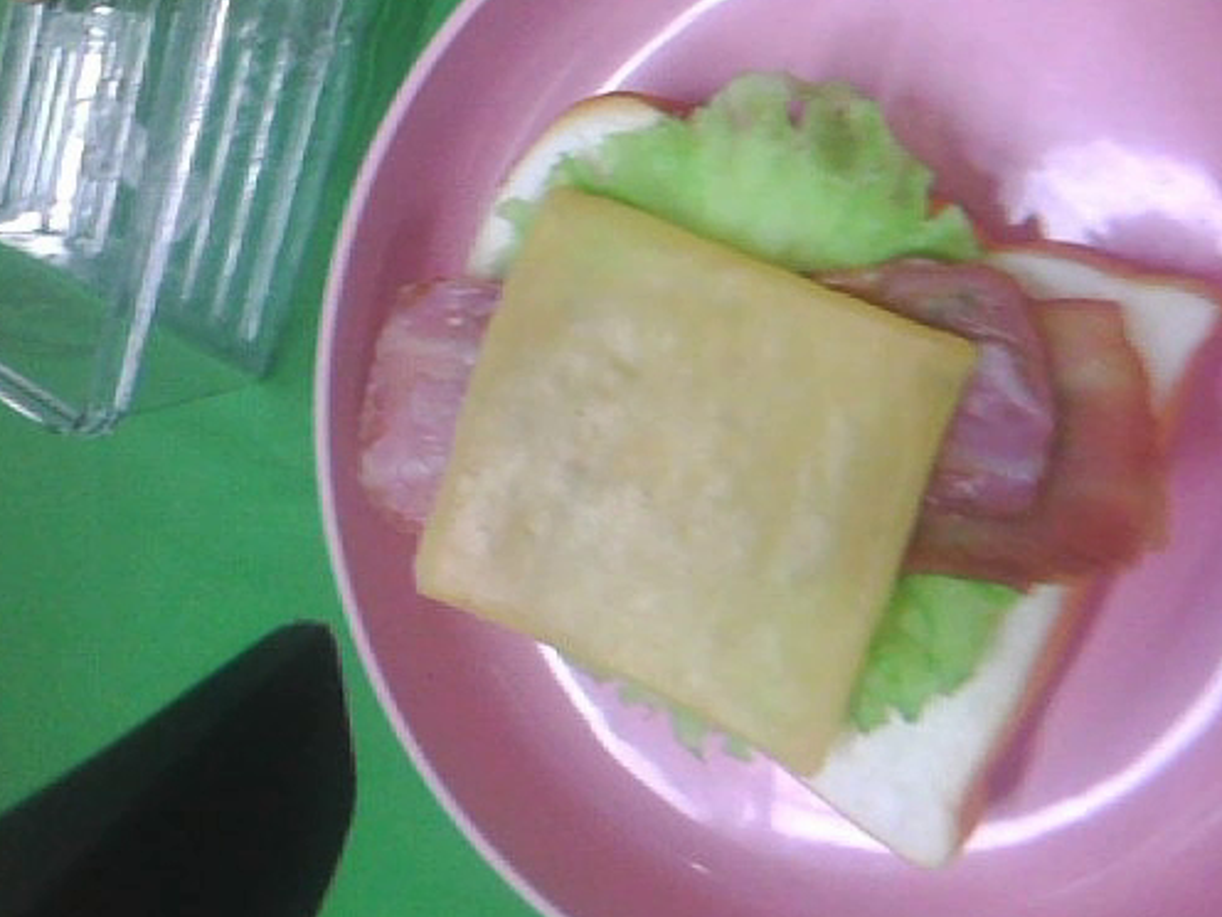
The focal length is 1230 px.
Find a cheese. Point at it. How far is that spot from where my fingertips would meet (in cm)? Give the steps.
Where the fingertips would meet: pixel (772, 692), depth ≈ 12.0 cm
Cheese: pixel (698, 442), depth ≈ 22.1 cm
Ahead = object depth - fingertip depth = 22.1 - 12.0 = 10.1 cm
Right of the fingertips ≈ -1.3 cm
Down from the fingertips ≈ -1.9 cm
Distance = sqrt(ahead^2 + right^2 + down^2) = sqrt(10.1^2 + (-1.3)^2 + (-1.9)^2) = 10.4 cm
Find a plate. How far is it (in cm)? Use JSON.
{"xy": [1102, 72], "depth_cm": 20.3}
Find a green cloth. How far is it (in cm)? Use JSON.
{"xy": [156, 546], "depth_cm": 32.1}
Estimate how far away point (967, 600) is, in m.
0.200
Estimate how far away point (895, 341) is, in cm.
19.7
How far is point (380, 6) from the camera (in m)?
0.276
